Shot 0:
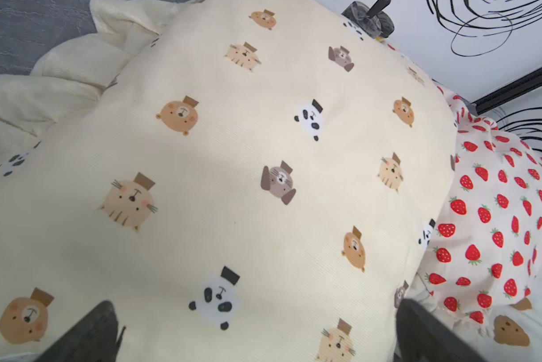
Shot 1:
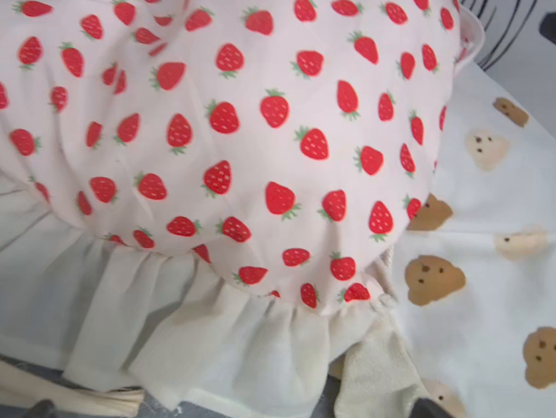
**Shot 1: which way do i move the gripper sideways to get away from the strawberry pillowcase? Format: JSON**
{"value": "right"}

